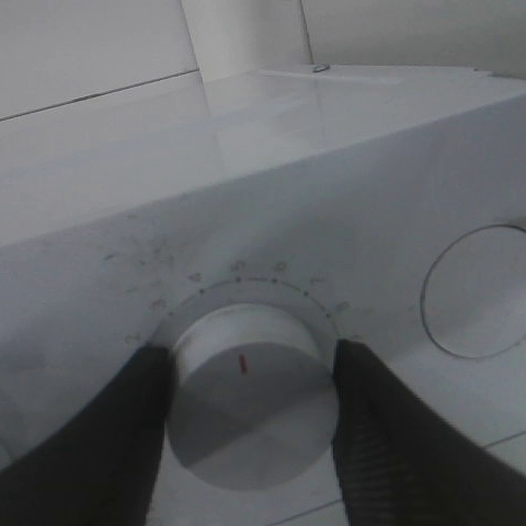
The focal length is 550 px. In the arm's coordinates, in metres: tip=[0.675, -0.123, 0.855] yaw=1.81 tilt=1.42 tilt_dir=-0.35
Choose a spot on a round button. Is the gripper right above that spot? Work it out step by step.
Round button: pixel (487, 290)
Spot straight below the gripper: (248, 383)
Error right in the picture ≈ -0.006 m (measured in the arm's xy plane; from this camera angle, the point appears right of the landing spot)
Error up in the picture ≈ -0.008 m (measured in the arm's xy plane; from this camera angle, the point appears above the landing spot)
Picture right, in the arm's axes = (cos(yaw), sin(yaw)) = (cos(1.81), sin(1.81)) = (-0.237, 0.972)
Picture up, in the arm's axes = (-sin(yaw), cos(yaw)) = (-0.972, -0.237)
Move = error right × picture right + error up × picture up = -0.006 × (-0.237, 0.972) + (-0.008) × (-0.972, -0.237) = (0.009, -0.004) m
Target = tip + move = (0.675, -0.123) + (0.009, -0.004) = (0.684, -0.127) m
Length of the move = √(0.009² + (-0.004)²) = 0.010 m
Lined up (within 0.02 m)? 0.010 < 0.02, so yes
